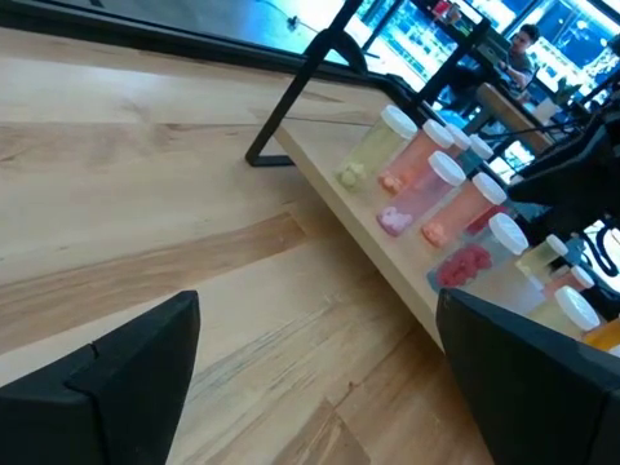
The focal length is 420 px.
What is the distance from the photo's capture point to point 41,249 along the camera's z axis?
187 mm

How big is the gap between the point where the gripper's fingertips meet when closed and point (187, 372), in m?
0.036

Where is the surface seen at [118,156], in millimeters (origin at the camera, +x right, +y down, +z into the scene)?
(-120, -47, 255)

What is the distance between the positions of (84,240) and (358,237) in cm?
17.2

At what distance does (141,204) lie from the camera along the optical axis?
0.792 ft

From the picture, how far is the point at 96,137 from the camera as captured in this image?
0.832ft

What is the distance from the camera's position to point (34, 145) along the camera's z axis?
0.221m

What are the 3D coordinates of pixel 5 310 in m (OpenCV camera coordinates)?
(-0.125, 0.032, 0.162)

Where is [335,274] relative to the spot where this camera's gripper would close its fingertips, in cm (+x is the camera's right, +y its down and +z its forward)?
(1.6, 1.1, 19.9)

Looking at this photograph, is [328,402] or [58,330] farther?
[328,402]

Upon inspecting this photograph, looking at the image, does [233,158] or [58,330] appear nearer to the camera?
[58,330]

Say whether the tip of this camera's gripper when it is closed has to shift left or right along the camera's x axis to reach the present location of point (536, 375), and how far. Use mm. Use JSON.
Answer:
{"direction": "right", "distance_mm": 36}

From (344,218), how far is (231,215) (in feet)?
0.257

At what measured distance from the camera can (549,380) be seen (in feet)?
0.233

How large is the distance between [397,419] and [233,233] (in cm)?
15.3

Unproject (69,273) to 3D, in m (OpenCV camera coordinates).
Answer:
(-0.113, 0.019, 0.188)

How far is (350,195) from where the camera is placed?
1.004 ft

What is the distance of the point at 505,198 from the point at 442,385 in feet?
0.466

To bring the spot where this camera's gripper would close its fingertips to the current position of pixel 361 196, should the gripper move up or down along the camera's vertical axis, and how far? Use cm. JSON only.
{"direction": "up", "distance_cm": 4.6}

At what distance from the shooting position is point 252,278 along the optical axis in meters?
0.257

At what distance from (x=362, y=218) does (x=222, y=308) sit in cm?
11.9

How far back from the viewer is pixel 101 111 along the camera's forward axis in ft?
0.891

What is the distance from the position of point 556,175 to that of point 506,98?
1694mm

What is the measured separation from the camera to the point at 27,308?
0.167 meters

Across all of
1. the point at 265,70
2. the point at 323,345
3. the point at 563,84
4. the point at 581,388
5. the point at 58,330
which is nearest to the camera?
the point at 581,388

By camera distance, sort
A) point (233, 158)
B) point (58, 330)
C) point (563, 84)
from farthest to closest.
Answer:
1. point (563, 84)
2. point (233, 158)
3. point (58, 330)

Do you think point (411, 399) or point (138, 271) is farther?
point (411, 399)
